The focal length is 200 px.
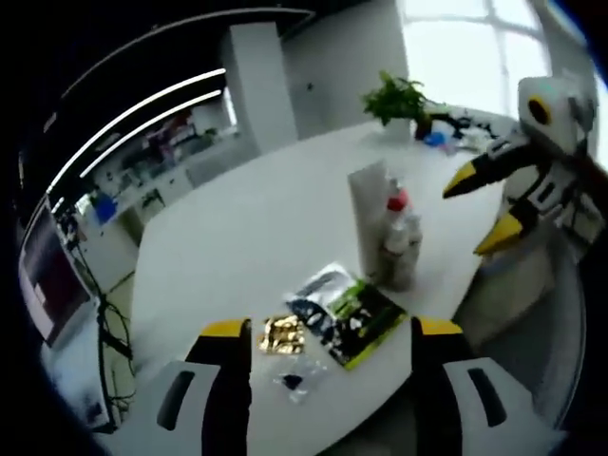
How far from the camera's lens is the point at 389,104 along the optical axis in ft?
2.576

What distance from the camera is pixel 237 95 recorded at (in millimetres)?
2035

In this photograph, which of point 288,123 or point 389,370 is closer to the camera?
point 389,370

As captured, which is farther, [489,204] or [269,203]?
[269,203]

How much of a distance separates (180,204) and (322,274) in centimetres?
85.6

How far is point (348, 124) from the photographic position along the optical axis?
2.562 meters

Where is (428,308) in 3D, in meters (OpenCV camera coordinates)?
(0.152, 0.108, 0.250)

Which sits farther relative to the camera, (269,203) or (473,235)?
(269,203)

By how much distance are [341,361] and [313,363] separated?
0.036m

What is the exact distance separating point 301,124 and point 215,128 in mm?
2569

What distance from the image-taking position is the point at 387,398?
0.169 m

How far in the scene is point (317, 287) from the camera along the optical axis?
31.9 cm

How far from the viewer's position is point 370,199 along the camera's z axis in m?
0.209

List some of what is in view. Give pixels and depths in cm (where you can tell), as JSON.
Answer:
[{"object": "potted plant", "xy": [398, 98], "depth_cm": 78.4}, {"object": "red-capped bottle", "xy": [398, 203], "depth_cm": 24.3}, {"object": "green-and-black packet", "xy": [350, 309], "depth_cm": 27.5}, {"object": "tall white tube", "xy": [369, 213], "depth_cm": 21.5}, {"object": "clear bottle", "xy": [404, 254]}, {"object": "white table", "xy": [246, 218], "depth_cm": 54.0}]

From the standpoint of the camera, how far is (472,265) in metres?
0.284

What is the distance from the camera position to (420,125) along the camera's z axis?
864mm

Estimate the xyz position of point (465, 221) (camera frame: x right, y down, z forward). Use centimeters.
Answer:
(32.0, -2.7, 37.3)

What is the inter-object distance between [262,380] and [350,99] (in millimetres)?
2897
